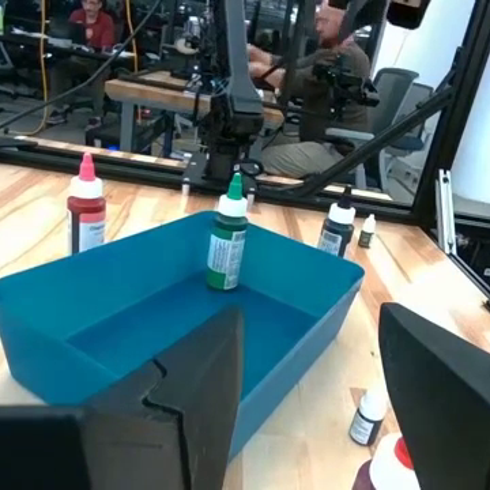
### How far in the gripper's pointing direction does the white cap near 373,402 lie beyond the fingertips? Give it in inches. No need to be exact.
6

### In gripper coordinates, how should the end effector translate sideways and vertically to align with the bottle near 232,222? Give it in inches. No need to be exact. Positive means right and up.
[-2, -3]

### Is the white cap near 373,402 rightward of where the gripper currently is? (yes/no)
yes

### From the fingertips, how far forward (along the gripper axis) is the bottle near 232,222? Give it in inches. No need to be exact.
13

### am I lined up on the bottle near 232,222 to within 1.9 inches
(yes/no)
no

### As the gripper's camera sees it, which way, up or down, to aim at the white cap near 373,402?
down

